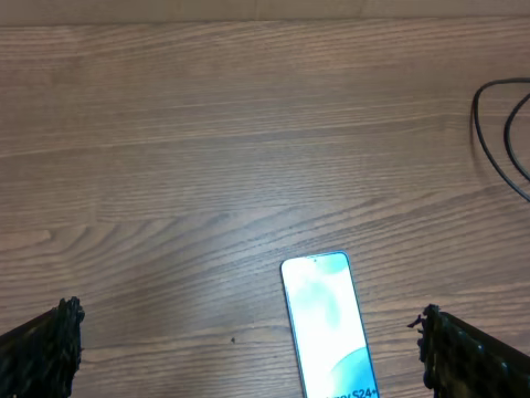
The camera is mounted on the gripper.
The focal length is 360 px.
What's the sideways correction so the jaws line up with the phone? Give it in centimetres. right 8.1 centimeters
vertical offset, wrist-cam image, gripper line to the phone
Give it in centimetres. down 23.0 centimeters
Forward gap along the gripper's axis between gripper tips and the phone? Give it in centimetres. 19.0 centimeters
